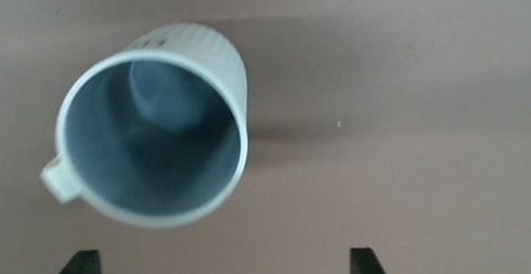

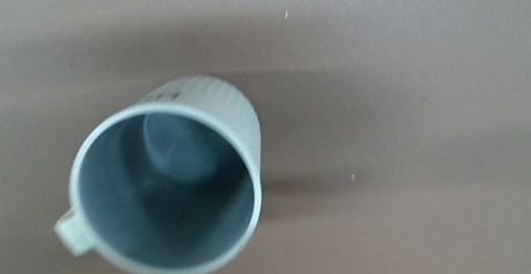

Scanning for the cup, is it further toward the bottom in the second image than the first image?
Yes
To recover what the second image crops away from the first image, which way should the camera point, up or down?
Down
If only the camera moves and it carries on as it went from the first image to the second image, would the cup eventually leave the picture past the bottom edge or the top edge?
The bottom edge
